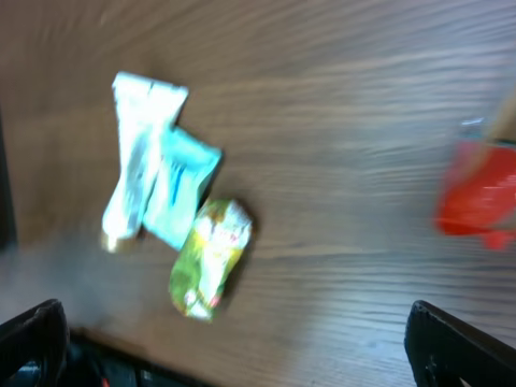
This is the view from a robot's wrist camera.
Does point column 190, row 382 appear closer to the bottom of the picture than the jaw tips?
Yes
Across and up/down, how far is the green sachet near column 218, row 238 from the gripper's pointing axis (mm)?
Left 18 mm and down 111 mm
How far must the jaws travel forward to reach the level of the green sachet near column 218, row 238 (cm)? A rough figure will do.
Roughly 22 cm
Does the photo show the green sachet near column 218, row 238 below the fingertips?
No
